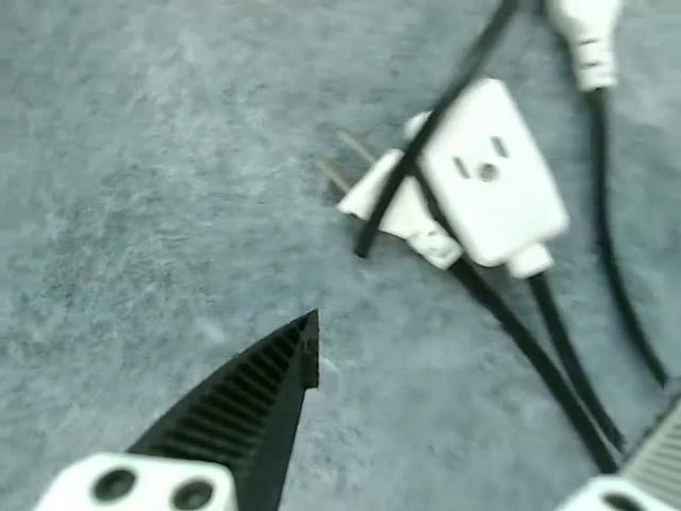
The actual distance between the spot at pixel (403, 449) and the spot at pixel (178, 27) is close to 16.2 centimetres.
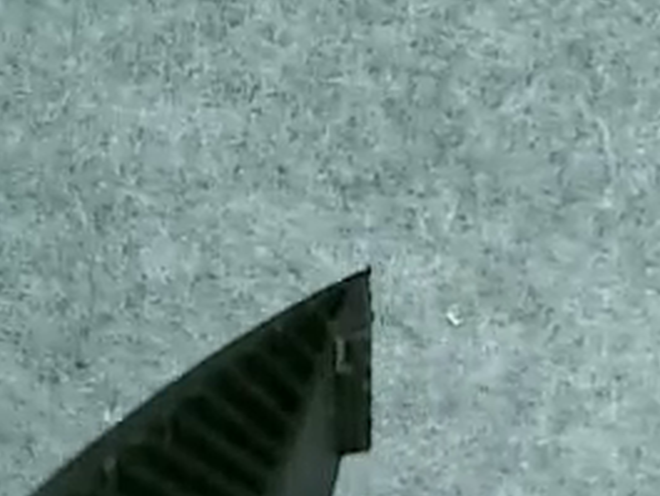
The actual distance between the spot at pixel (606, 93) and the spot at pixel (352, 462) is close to 8.9 centimetres.
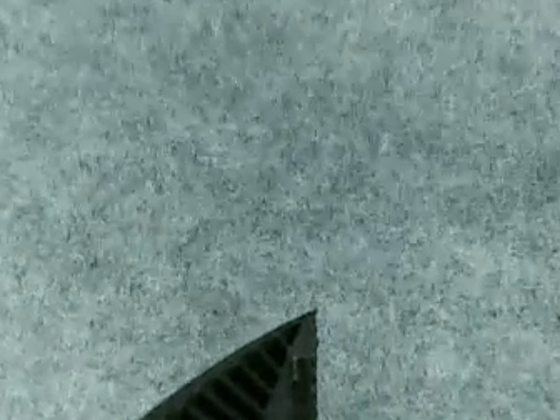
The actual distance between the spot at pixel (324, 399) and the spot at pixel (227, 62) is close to 10.2 centimetres.
